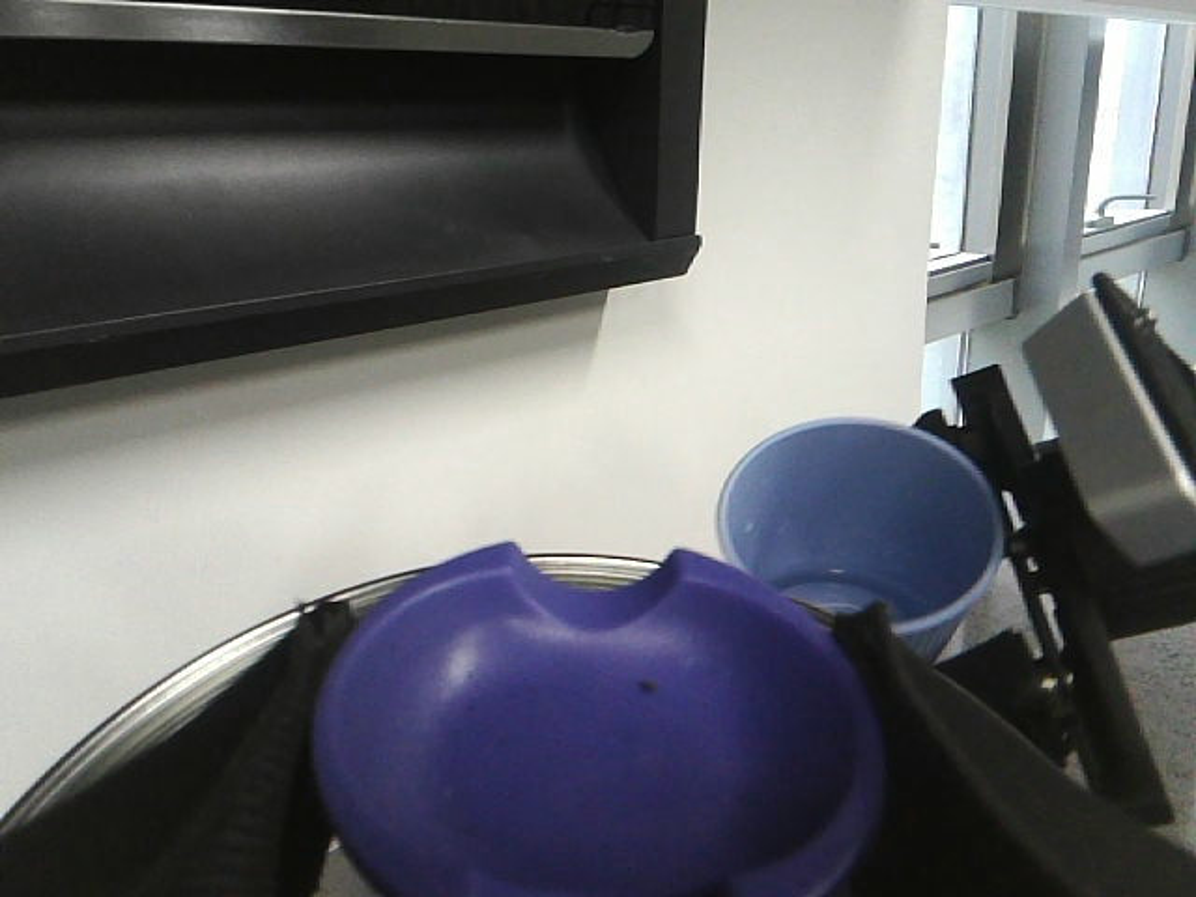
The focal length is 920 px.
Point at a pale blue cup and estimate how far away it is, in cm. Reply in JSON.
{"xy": [860, 516], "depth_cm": 34.0}
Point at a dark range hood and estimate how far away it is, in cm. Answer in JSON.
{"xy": [316, 170], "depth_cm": 40.2}
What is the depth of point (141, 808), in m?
0.062
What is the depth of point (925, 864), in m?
0.073
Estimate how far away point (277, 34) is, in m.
0.336
